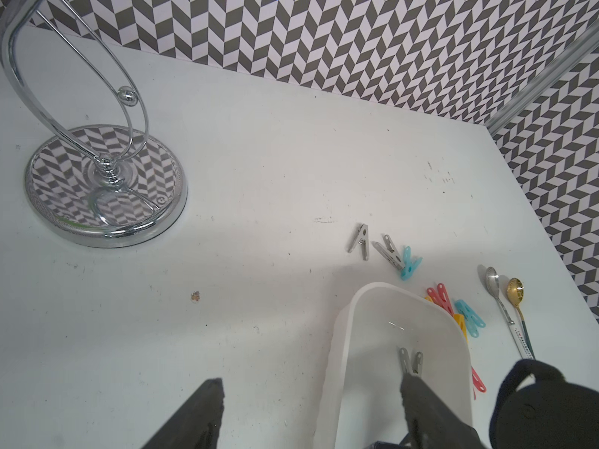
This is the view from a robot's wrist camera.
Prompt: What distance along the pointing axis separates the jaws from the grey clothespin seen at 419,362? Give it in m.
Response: 0.174m.

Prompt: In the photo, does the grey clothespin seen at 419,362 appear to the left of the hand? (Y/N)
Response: N.

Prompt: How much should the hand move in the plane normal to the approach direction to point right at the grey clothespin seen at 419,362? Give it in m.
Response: Right 0.164m, then down 0.206m.

